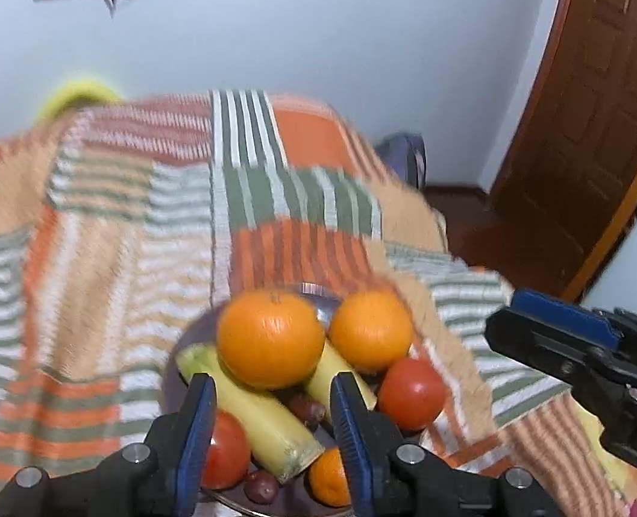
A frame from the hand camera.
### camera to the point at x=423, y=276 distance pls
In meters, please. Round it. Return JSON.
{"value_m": 0.40}

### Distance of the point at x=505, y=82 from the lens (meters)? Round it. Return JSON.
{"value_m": 1.71}

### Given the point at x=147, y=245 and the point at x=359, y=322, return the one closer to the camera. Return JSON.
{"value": "point at x=359, y=322"}

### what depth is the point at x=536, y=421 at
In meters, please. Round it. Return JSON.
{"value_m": 0.28}

